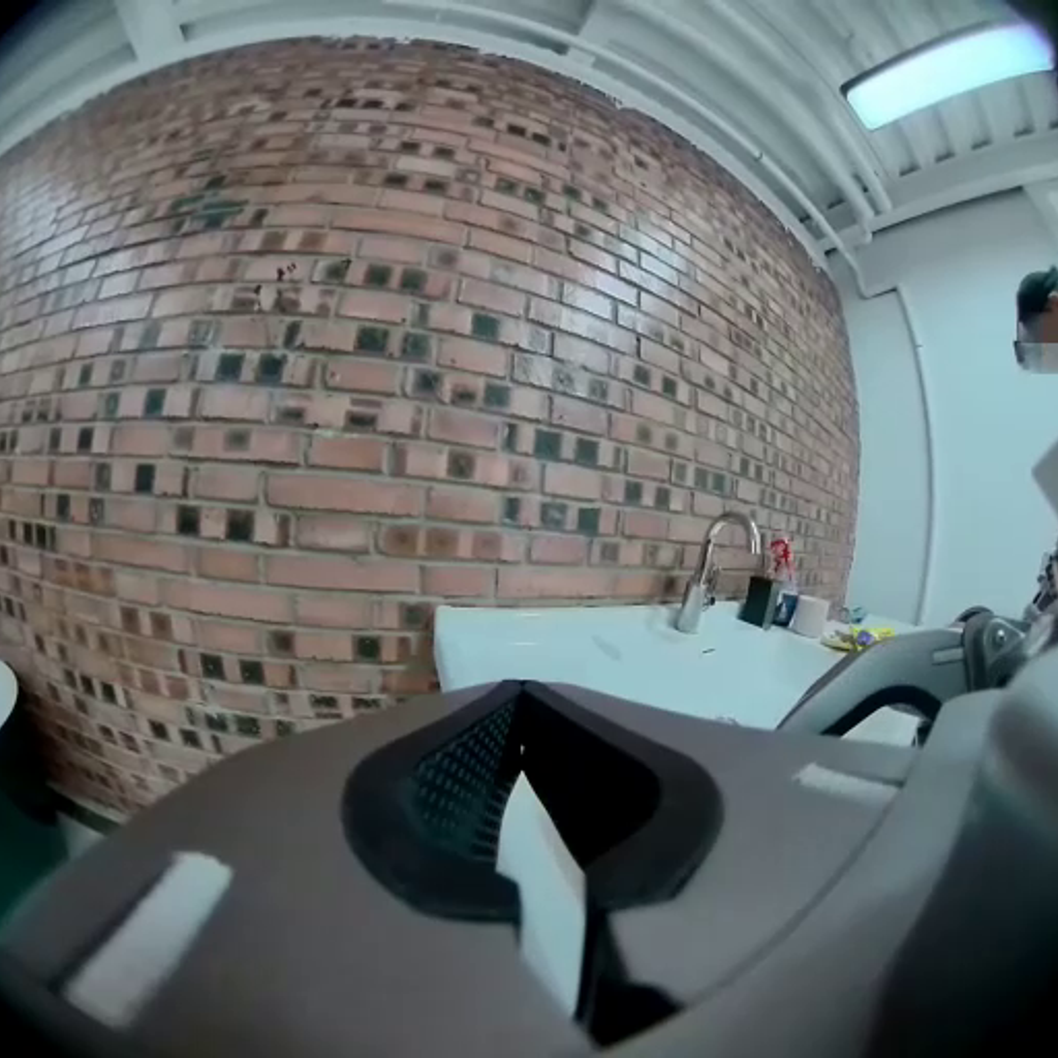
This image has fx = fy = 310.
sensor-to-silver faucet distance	577 millimetres.
